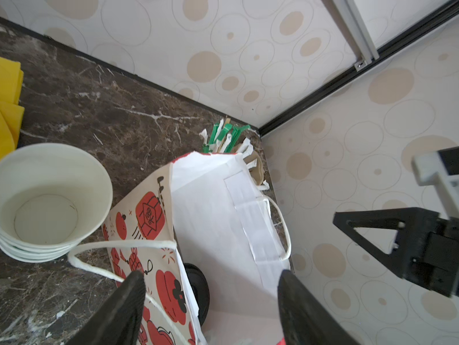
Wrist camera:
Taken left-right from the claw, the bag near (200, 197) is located 1.7 centimetres to the left.
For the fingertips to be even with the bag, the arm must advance 20.7 centimetres.
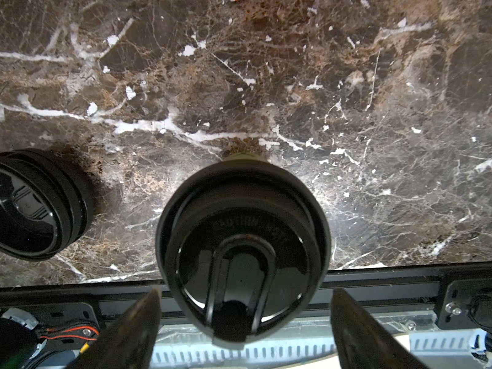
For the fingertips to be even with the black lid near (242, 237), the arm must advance 0.6 centimetres.
